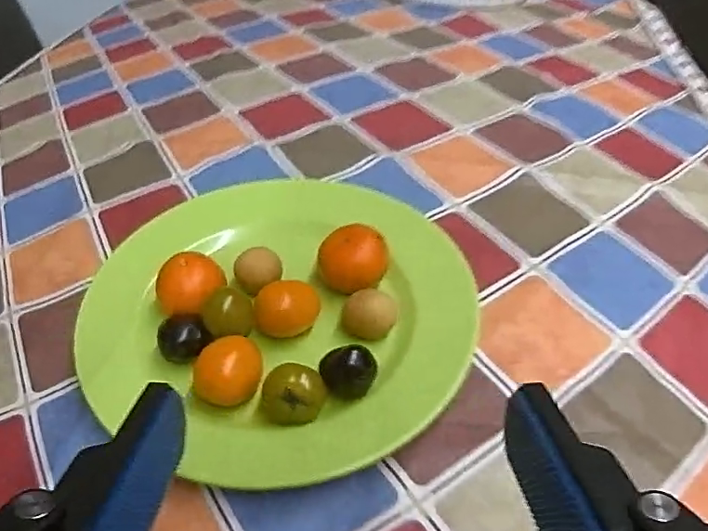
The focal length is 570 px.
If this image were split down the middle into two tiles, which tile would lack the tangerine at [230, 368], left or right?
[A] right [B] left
[A]
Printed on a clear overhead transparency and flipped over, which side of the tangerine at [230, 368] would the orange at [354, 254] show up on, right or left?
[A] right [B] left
[B]
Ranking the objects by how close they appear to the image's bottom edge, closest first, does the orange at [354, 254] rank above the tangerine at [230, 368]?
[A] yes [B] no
[B]
